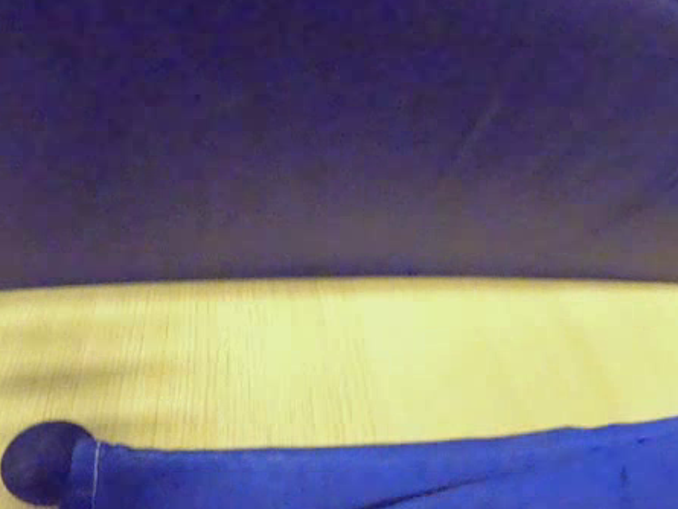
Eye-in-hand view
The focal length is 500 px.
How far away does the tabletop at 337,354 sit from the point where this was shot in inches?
11.6 inches
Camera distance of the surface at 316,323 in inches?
12.3 inches
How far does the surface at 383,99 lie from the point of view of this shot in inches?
7.5 inches
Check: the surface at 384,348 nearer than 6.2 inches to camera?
no
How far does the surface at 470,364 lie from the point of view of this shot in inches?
12.2 inches
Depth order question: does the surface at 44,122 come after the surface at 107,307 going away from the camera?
no
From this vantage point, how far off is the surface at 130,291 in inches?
12.0 inches
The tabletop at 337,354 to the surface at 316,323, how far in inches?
1.2 inches
